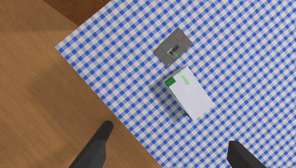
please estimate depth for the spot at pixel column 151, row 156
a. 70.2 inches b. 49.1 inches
b
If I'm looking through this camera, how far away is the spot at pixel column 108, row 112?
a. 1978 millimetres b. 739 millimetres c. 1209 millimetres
c
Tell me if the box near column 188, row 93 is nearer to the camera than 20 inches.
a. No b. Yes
b
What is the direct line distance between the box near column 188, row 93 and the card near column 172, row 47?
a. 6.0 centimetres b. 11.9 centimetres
b
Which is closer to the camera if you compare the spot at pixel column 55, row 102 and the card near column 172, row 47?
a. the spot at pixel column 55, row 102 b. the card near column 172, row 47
b
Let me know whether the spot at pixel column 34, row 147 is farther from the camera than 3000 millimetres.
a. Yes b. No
b
